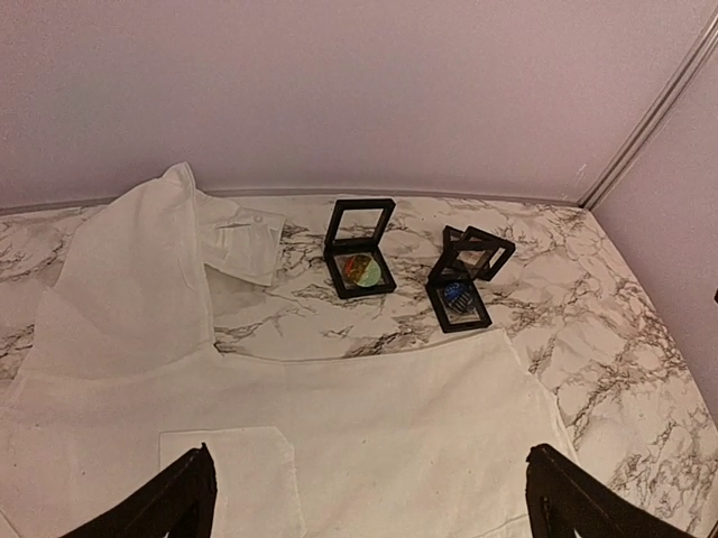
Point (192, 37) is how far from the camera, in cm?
31.1 cm.
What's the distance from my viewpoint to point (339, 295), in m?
0.418 m.
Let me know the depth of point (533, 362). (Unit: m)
0.444 m.
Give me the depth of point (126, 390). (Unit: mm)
282 mm.
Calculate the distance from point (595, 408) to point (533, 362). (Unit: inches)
4.6 in.
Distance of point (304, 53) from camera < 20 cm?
No.
